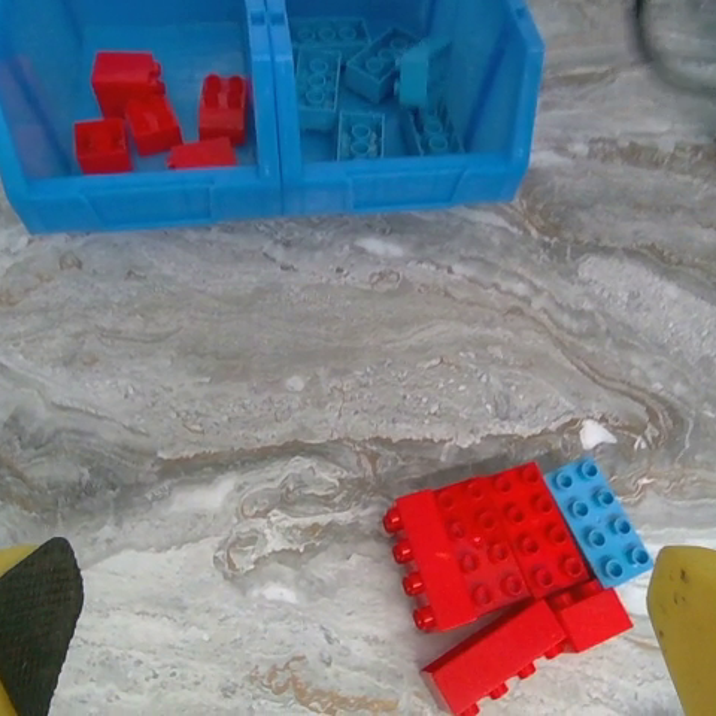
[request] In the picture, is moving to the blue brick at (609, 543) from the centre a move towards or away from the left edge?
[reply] away from
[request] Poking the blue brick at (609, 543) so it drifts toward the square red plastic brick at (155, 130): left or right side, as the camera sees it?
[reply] right
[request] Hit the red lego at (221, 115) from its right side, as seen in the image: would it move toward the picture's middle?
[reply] no
